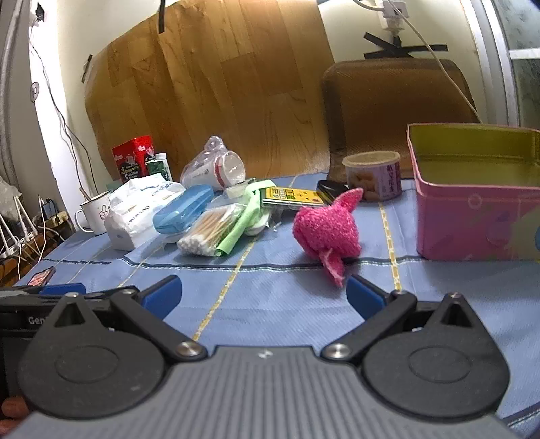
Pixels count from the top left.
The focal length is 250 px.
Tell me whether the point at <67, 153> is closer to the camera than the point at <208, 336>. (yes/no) no
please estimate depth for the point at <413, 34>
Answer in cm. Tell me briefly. It's roughly 40.0 cm from the lens.
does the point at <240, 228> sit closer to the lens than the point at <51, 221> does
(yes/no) yes
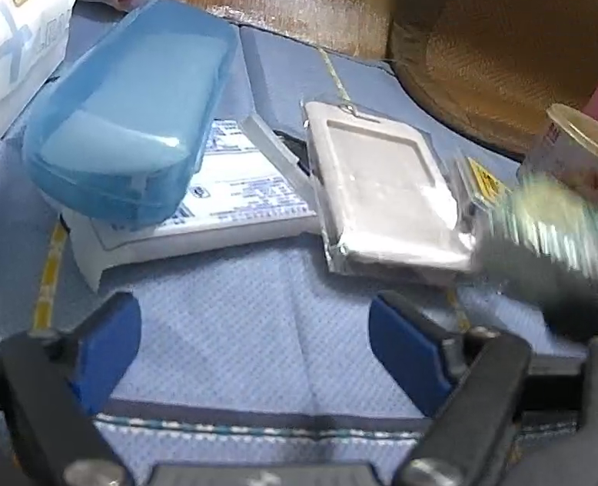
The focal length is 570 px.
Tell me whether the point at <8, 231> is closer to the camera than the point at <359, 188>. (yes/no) yes
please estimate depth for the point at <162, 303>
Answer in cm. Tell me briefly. It's roughly 17.8 cm from the lens.
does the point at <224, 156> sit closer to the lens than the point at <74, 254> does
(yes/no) no
